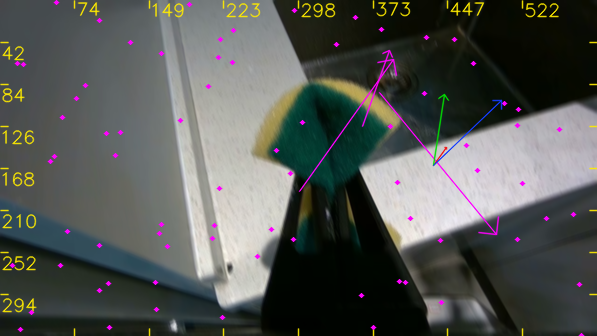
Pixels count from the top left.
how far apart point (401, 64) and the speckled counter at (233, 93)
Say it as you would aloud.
forty-nine centimetres
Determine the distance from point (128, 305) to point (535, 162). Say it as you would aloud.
forty-three centimetres
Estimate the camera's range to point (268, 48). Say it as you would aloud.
forty-five centimetres
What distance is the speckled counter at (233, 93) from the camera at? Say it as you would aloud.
forty-one centimetres
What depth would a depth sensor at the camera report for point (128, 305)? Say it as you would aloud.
nineteen centimetres
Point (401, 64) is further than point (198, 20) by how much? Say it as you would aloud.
twenty-five centimetres
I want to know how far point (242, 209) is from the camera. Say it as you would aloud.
thirty-three centimetres
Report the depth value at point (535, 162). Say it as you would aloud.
thirty-five centimetres
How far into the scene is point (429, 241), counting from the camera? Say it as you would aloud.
thirty-one centimetres
